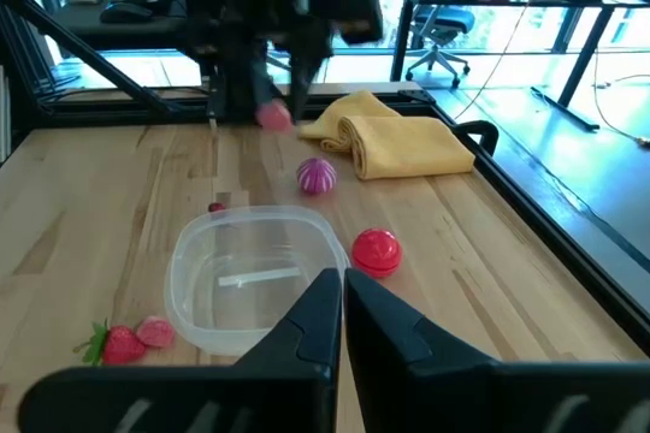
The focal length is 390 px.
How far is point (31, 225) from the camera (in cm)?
47.7
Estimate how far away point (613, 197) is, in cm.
225.9
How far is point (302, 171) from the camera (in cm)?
55.4
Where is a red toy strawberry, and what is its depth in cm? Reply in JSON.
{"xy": [114, 343], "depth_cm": 33.5}
